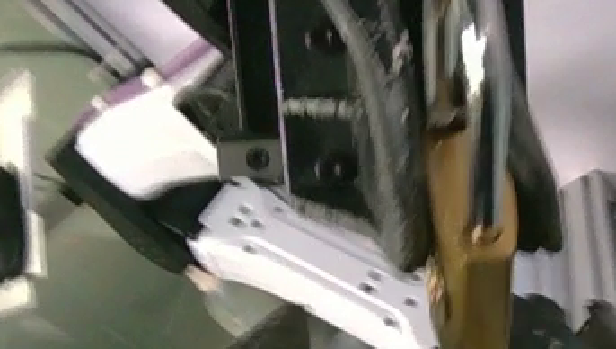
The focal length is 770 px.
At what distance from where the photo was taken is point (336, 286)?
1.600 ft

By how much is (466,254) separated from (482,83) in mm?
24

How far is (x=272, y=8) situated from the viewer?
0.603 feet

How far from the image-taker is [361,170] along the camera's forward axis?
17.3 cm

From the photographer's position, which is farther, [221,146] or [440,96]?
[221,146]

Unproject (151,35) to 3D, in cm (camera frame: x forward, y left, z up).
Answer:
(75.8, 13.9, 12.7)

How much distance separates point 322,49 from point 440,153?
0.070m

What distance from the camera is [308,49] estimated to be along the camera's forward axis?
0.180 m

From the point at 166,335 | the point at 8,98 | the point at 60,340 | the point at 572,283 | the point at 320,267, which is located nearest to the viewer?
the point at 320,267

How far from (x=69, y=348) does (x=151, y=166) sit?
4.941 ft

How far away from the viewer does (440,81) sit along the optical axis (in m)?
0.119

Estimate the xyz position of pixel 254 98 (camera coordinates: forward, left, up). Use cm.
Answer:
(20.1, 1.2, 1.9)

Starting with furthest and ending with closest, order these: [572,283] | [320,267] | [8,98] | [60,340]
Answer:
[60,340]
[8,98]
[572,283]
[320,267]

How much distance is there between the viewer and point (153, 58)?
777 mm

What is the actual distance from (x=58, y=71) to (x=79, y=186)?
11.37 inches

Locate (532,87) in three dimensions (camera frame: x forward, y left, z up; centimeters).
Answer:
(70.7, -21.0, 8.2)

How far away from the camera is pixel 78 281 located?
1.939 meters

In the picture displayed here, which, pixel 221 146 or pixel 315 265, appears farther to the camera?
pixel 315 265

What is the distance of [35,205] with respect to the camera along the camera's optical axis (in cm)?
68.1

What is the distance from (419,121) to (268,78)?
8.3 centimetres

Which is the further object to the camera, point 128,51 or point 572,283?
point 128,51

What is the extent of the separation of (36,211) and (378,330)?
33.6 centimetres

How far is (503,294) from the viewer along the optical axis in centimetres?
11.0
